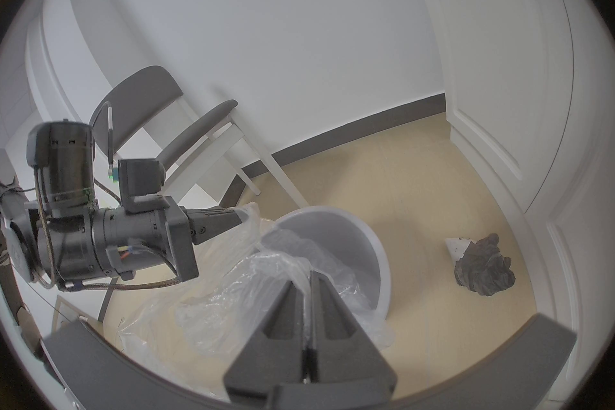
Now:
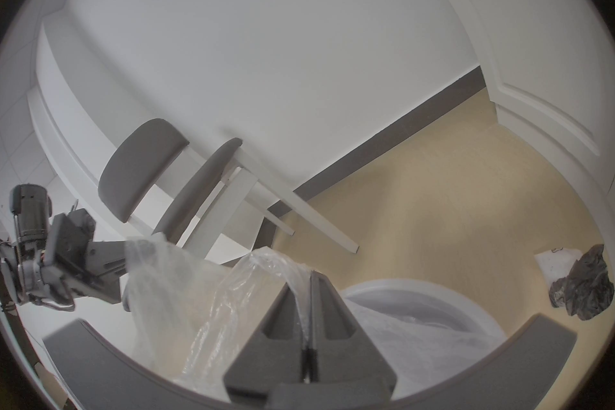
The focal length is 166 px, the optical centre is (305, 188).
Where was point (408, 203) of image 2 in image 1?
[358, 183]
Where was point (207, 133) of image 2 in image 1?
[200, 88]
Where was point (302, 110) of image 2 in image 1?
[290, 88]
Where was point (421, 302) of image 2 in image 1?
[336, 225]
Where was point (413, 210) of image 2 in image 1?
[360, 188]
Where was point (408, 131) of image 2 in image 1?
[375, 128]
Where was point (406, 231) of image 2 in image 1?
[350, 202]
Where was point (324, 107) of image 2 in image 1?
[309, 90]
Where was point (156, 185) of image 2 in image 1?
[143, 127]
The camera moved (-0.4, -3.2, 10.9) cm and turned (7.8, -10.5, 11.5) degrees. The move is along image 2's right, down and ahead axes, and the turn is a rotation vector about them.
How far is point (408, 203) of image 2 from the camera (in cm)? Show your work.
Match in image 1: (358, 183)
Lens distortion: too large to triangulate
Depth by eye ≈ 42.9 cm
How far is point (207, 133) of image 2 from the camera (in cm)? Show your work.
Match in image 1: (200, 88)
Lens distortion: too large to triangulate
Depth by eye ≈ 68.1 cm
